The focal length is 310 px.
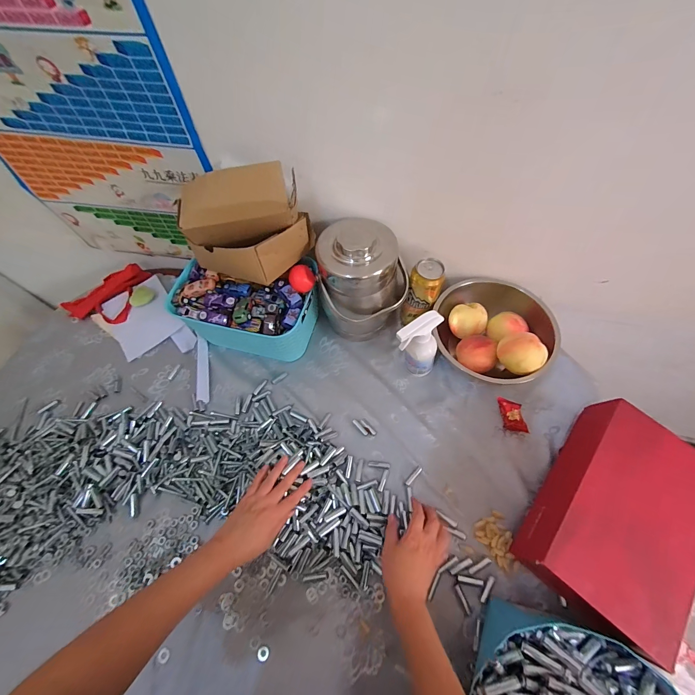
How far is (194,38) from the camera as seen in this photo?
43.9 centimetres

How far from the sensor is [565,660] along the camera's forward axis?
367mm

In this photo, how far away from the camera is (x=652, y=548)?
16.49 inches

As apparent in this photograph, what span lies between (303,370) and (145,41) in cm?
56.1

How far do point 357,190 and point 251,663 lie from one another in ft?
2.678

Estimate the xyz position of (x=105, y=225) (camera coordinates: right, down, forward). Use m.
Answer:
(-0.588, -0.296, 0.764)

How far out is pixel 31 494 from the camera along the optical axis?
0.546 metres

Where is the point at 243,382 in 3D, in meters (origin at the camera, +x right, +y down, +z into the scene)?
(-0.225, 0.077, 0.681)

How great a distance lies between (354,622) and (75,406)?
0.680 m

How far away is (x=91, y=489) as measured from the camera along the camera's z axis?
55.7 centimetres

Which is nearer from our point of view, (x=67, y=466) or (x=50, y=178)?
(x=67, y=466)

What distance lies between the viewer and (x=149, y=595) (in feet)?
1.154

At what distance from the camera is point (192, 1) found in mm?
416

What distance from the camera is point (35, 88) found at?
510mm

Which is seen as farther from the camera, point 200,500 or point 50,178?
point 50,178

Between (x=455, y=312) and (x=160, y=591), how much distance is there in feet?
2.095

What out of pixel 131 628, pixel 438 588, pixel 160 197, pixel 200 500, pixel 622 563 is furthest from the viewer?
pixel 160 197

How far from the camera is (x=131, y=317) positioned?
77.0 cm

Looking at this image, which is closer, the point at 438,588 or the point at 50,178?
the point at 438,588

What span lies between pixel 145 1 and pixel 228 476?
0.686 m

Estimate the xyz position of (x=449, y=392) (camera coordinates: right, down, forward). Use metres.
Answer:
(0.209, 0.093, 0.642)

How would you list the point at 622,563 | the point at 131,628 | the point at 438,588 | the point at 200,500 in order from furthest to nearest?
the point at 200,500 → the point at 438,588 → the point at 622,563 → the point at 131,628

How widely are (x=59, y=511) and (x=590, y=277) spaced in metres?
1.109
